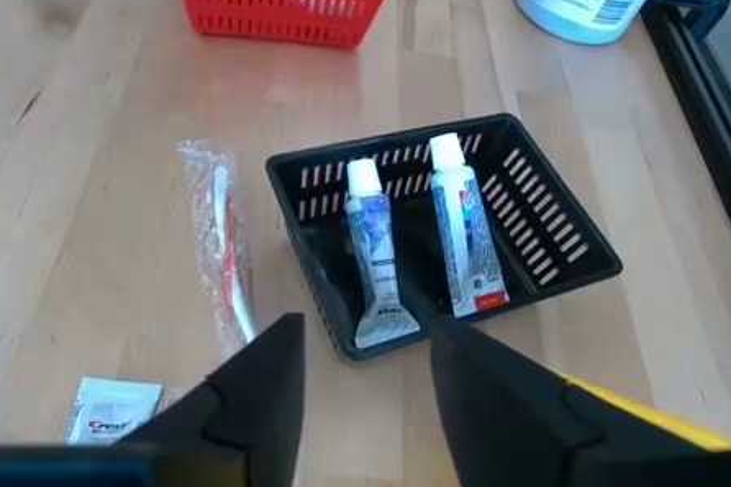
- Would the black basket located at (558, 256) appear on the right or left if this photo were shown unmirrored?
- Right.
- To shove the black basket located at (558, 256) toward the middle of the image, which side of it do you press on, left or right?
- Right.
